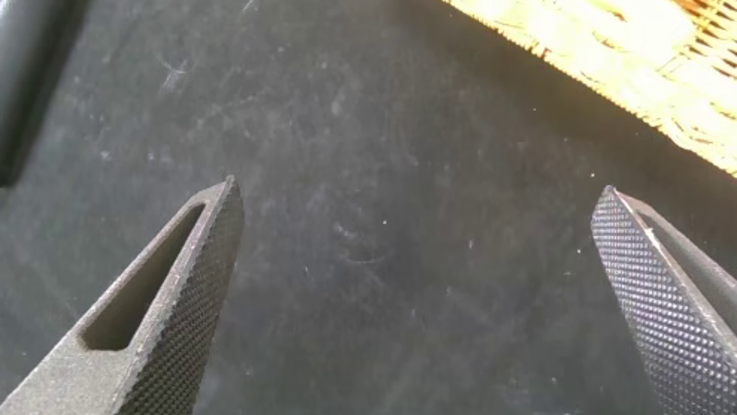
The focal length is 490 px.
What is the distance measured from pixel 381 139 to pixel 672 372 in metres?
0.214

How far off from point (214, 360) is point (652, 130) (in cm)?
28.4

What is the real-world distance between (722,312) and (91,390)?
0.112m

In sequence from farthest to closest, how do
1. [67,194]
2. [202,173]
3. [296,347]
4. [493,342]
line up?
1. [67,194]
2. [202,173]
3. [296,347]
4. [493,342]

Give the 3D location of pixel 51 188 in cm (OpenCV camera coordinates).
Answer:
(-22.9, -1.3, 35.4)

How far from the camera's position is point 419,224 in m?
0.274

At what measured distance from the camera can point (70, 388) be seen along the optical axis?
77 millimetres

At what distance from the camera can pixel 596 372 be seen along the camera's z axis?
0.238 meters

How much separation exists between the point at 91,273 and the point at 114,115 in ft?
0.364

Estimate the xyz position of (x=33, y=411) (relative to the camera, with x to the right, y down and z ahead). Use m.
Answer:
(-0.051, 0.031, 0.074)

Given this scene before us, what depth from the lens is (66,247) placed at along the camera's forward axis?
1.129ft

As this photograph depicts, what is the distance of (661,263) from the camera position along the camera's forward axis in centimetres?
9.8

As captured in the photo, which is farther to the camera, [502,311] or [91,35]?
[91,35]

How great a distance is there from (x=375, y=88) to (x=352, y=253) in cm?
9.8

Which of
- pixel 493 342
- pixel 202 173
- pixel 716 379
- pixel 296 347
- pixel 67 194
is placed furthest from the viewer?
pixel 67 194

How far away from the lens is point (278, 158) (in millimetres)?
304

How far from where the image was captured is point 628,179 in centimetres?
24.4

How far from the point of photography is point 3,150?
356mm

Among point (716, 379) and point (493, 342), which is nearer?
point (716, 379)

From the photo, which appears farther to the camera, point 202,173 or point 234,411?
point 202,173

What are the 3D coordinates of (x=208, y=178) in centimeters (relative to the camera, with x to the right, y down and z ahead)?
(-10.3, -1.9, 31.7)

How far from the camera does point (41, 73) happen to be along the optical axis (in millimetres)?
361

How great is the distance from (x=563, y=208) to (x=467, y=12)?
123 mm
